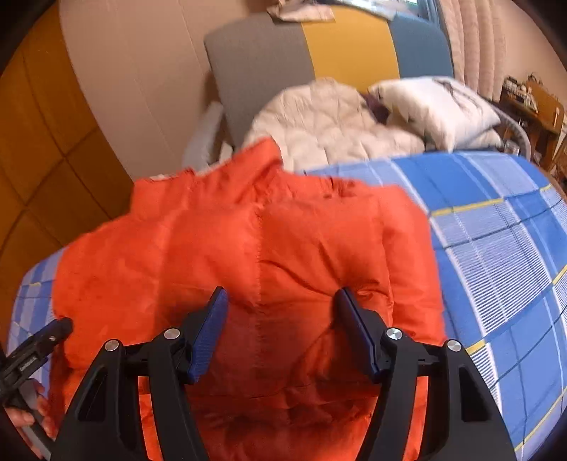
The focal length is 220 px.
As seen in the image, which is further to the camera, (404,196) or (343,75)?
(343,75)

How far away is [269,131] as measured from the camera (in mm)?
554

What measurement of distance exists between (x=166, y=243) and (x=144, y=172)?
1.45 metres

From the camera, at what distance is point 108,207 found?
101.6 cm

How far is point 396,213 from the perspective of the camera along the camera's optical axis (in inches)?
5.47

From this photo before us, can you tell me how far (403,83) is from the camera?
46.5 centimetres

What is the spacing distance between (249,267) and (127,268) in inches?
3.91

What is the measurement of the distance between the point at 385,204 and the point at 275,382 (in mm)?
134

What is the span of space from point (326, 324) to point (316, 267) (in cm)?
2.9

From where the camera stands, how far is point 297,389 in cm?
9.4

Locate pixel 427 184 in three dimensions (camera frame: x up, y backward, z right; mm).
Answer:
(74, -243, 194)

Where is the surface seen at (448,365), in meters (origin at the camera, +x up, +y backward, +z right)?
(-0.043, -0.050, 0.057)

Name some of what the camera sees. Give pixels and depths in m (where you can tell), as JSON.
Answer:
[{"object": "wooden desk", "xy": [547, 108]}, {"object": "cream quilted garment", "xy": [326, 117], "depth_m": 0.594}, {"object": "jacket", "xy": [248, 241], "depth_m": 0.124}, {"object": "white pillow", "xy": [436, 103], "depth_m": 0.423}]

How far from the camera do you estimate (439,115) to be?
41.3cm

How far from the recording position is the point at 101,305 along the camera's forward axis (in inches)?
4.60

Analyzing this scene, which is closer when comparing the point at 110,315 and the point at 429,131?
the point at 110,315

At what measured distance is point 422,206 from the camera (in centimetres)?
22.4

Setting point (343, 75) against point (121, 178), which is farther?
point (121, 178)
